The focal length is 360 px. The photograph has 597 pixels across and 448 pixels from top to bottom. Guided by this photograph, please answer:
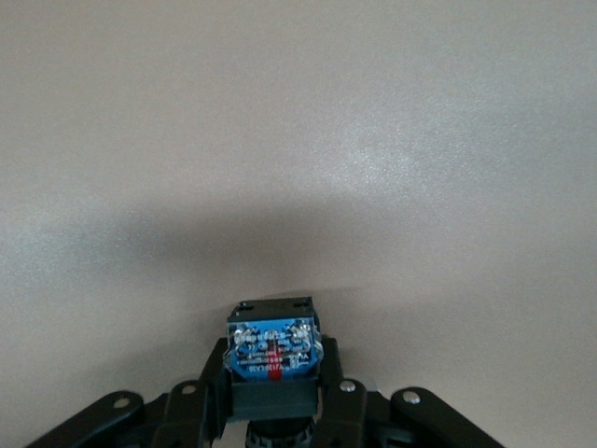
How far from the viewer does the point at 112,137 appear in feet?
0.505

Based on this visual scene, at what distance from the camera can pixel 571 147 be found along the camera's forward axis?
15.1 centimetres

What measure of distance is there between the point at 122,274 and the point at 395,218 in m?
0.122

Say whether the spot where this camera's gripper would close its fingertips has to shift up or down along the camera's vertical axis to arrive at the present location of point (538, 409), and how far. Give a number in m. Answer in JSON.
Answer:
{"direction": "down", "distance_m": 0.022}

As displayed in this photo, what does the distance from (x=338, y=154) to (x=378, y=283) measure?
5.8cm

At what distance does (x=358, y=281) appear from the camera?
0.157 metres

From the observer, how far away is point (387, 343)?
158 mm

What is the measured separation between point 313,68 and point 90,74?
0.095 m

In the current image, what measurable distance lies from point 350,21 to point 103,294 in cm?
15.9

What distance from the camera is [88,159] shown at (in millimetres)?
155

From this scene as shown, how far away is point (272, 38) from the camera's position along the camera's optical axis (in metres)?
0.150

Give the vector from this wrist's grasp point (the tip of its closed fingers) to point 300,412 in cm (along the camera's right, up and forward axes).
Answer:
(1.1, -1.0, -3.0)

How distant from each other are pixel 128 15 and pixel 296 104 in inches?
3.14

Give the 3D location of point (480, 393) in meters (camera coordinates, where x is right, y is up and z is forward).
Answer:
(0.080, -0.075, 0.159)

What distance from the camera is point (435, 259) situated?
155 mm

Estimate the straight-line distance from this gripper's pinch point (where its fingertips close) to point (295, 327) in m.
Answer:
0.037

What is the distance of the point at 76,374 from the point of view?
161 millimetres

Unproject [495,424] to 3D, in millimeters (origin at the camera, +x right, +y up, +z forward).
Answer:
(87, -89, 160)

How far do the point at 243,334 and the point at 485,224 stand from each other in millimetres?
110

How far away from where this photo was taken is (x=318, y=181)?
6.06 inches

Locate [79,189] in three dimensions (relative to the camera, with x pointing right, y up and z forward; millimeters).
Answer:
(-96, 15, 156)

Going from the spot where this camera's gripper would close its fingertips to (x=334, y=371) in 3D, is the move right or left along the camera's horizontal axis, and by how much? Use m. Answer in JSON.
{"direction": "right", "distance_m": 0.023}
